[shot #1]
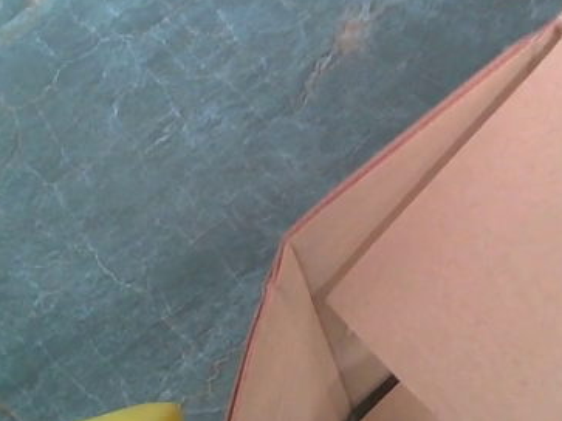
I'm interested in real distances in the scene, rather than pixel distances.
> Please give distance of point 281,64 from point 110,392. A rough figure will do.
about 111 millimeters
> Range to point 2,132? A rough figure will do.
about 199 millimeters
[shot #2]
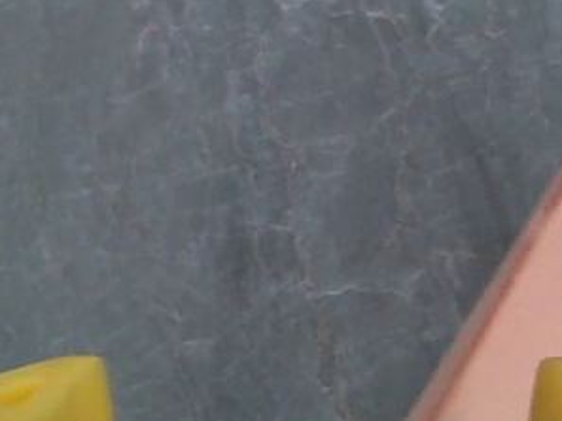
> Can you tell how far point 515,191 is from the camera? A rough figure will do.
about 325 millimeters
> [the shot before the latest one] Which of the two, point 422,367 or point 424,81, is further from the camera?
point 424,81
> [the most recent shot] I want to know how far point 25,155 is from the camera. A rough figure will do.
about 378 millimeters
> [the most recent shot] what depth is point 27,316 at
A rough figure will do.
about 355 millimeters
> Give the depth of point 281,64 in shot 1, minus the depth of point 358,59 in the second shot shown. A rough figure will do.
-156 millimeters
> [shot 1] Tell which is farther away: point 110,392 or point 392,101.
point 392,101
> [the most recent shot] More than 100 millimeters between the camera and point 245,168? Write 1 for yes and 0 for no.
1
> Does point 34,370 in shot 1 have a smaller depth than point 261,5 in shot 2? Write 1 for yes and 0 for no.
1
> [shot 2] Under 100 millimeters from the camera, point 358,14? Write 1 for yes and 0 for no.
0
